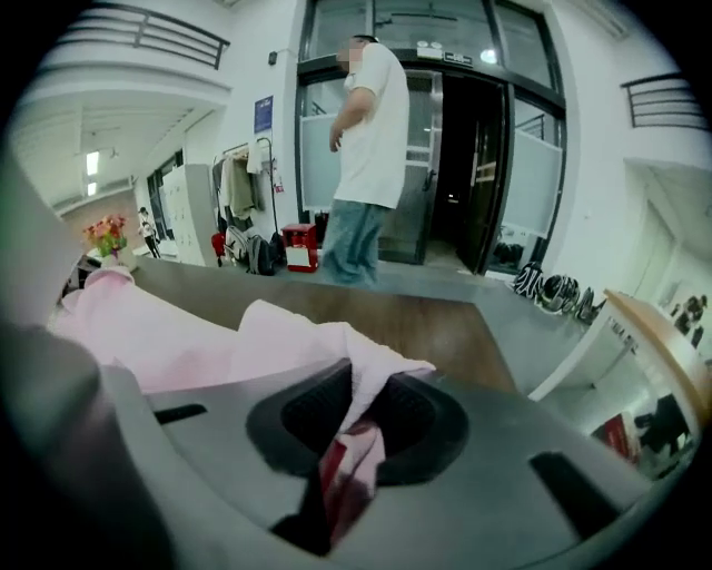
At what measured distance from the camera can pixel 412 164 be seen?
64.76 inches

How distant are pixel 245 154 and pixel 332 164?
1035 millimetres

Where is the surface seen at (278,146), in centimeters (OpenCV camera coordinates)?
(-93.2, -155.9, 156.0)

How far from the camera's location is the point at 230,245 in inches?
70.97

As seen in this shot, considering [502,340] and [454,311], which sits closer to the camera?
[454,311]

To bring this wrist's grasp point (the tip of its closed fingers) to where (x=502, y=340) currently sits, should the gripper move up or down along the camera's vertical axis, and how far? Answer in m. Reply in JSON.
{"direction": "down", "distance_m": 0.436}

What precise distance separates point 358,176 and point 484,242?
6.509 feet

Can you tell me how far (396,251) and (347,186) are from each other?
1.665 metres

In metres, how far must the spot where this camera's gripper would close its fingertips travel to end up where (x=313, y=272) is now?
1.916

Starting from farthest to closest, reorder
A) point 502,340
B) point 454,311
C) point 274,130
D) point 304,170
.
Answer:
point 304,170 → point 274,130 → point 502,340 → point 454,311

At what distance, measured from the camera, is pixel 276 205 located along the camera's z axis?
190.1cm

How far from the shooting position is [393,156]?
60.1 centimetres

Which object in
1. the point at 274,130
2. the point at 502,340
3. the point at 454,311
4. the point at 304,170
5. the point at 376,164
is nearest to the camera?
the point at 454,311

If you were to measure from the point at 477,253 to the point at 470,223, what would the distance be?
53.7 centimetres

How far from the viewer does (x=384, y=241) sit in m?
2.176

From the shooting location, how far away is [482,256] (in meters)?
1.893

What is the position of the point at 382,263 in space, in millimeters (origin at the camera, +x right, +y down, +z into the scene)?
(320, -211, 2210)

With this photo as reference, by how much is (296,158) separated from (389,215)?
1.443 metres

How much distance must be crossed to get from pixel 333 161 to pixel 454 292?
211.1cm

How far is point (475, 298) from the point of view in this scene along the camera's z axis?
1542mm

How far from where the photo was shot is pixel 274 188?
1.610 m

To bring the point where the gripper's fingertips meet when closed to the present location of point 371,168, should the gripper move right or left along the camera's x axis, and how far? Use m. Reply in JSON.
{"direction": "right", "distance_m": 0.059}

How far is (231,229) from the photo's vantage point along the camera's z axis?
1814 mm

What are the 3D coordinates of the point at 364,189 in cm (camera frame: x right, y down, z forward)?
(2.5, -36.2, 63.4)

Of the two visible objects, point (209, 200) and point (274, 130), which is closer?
point (274, 130)

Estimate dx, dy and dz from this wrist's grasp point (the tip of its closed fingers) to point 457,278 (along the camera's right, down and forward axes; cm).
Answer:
(124.5, -5.6, 180.1)
